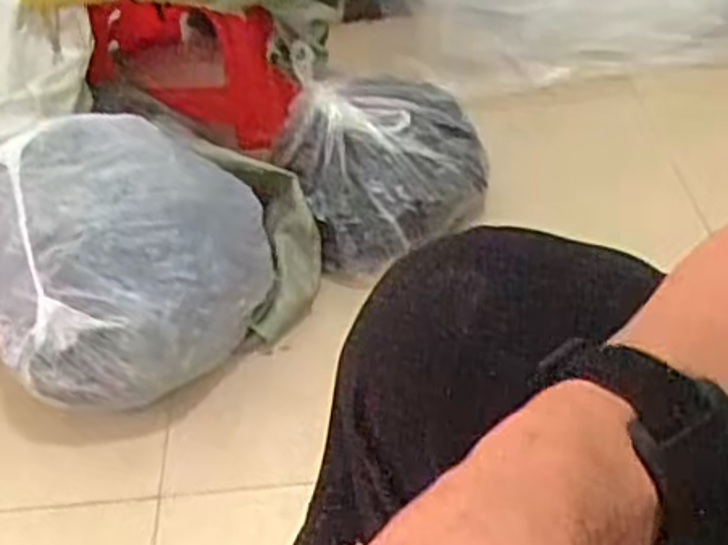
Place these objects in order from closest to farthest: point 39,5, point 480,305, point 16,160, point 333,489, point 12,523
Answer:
point 480,305
point 333,489
point 12,523
point 16,160
point 39,5

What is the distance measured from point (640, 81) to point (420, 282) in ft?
3.237

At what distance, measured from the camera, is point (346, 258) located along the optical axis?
1072 millimetres

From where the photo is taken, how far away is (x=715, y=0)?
1235 millimetres

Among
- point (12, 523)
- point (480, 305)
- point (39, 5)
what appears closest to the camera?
point (480, 305)

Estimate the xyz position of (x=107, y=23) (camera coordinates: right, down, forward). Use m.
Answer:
(-0.364, -0.354, 1.348)

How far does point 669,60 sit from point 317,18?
487 mm

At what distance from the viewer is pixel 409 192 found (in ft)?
3.463

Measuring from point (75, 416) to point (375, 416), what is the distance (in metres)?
0.554

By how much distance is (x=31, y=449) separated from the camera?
0.926m

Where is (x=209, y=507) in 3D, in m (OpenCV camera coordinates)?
(-0.140, 0.212, 0.858)

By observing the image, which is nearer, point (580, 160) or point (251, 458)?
point (251, 458)

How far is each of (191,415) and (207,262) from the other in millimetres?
153

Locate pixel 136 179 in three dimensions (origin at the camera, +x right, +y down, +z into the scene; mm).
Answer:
(-226, -92, 944)

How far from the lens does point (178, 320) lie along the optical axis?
0.889 meters

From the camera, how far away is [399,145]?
107.6cm

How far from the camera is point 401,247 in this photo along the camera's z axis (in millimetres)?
1053

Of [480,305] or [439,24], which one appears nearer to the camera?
[480,305]

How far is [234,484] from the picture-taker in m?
0.875

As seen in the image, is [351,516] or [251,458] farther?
[251,458]

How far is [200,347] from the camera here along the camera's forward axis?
0.920 meters

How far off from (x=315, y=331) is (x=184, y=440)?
0.186 meters

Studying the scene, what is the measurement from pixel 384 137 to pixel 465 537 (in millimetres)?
903
